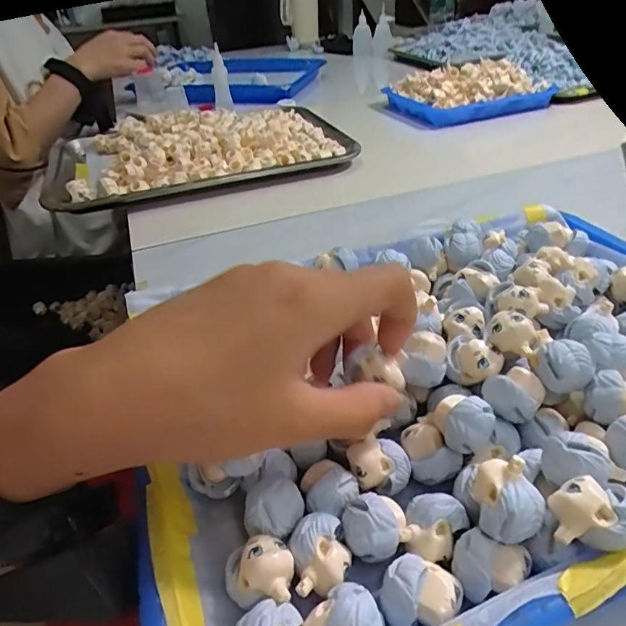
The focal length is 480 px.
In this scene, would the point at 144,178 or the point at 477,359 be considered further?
the point at 144,178

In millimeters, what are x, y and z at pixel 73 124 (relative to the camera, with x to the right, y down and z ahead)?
(-403, -316, 815)

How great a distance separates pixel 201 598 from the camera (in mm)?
174

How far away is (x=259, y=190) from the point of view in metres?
0.524

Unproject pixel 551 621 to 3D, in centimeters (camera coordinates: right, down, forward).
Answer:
(7.4, 9.6, 15.1)

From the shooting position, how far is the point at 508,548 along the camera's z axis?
17.5 cm

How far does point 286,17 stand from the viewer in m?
1.175

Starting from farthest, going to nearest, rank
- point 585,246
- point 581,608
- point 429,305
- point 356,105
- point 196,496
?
point 356,105, point 585,246, point 429,305, point 196,496, point 581,608

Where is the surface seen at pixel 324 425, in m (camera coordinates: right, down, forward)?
(0.004, 0.041, 0.175)

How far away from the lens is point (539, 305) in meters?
0.250

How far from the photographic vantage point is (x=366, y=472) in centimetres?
20.5

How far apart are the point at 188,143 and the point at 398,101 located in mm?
362

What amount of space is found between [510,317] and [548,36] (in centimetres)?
111.3

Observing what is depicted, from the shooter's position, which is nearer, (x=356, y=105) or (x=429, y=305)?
(x=429, y=305)

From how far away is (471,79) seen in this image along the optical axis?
26.92 inches

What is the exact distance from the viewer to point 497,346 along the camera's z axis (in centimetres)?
22.7

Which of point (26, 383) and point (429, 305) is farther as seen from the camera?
point (429, 305)

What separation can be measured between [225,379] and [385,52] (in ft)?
3.810

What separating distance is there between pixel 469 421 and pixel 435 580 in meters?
0.062

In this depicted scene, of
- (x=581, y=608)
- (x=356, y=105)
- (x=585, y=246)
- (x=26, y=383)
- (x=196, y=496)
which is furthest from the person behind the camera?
(x=356, y=105)

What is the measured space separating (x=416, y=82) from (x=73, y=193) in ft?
1.654

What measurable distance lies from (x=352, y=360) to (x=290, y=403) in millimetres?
62

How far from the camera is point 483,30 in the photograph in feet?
3.207
